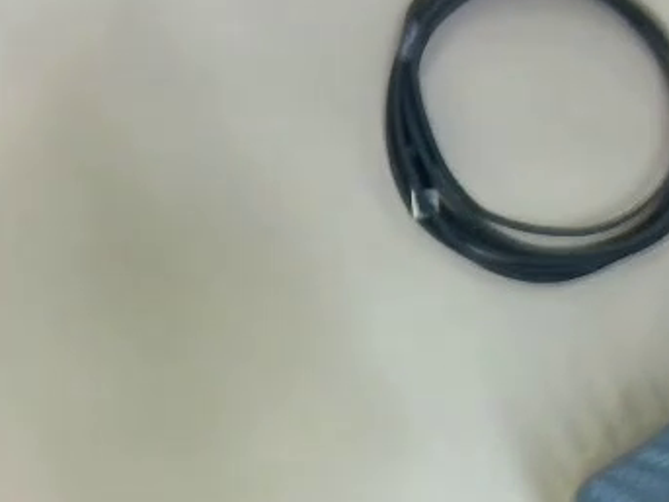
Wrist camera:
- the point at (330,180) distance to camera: 33 centimetres.
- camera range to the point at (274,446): 31 centimetres.
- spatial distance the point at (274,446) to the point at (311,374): 4 centimetres.
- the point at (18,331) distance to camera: 31 centimetres.
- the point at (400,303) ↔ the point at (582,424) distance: 11 centimetres.
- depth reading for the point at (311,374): 32 centimetres.
